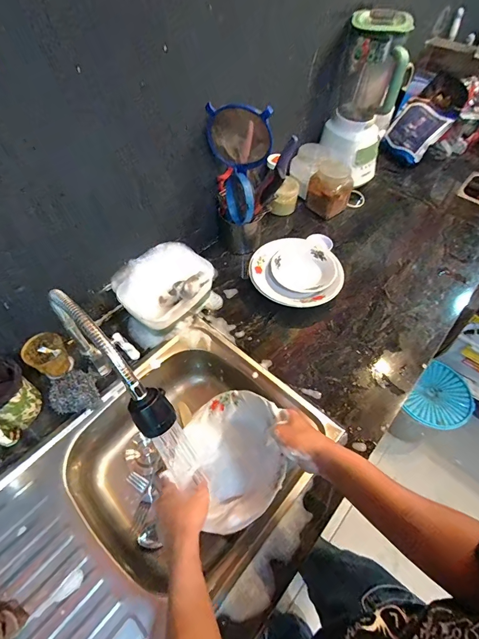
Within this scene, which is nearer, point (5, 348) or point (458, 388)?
point (5, 348)

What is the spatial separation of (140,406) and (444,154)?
1329 millimetres

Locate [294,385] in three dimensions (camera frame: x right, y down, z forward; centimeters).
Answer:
(11.1, 13.4, 68.2)

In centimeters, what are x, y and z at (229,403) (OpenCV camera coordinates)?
(-1.8, 14.9, 59.5)

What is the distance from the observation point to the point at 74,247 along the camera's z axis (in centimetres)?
62.0

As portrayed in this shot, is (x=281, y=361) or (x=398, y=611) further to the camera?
(x=281, y=361)

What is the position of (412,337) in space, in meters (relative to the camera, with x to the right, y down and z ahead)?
(0.385, 0.041, 0.746)

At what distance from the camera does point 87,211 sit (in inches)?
23.75

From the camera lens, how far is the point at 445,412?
1302mm

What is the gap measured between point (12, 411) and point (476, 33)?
2.101 m

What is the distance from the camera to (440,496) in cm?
138.4

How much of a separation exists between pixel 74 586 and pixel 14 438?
25.8cm

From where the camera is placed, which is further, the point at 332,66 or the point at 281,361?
the point at 332,66

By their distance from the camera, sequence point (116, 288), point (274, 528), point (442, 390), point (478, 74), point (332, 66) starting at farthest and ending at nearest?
point (442, 390)
point (478, 74)
point (332, 66)
point (116, 288)
point (274, 528)

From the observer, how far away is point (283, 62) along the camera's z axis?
0.858m

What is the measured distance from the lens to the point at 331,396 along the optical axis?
669 millimetres

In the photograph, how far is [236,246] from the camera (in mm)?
901

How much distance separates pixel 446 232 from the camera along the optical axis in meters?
0.947

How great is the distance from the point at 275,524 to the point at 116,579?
251 millimetres

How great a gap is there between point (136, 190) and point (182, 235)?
0.176 meters

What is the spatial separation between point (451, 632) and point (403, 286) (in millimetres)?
705

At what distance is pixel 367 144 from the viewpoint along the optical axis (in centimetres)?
95.8

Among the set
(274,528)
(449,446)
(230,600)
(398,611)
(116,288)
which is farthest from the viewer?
(449,446)
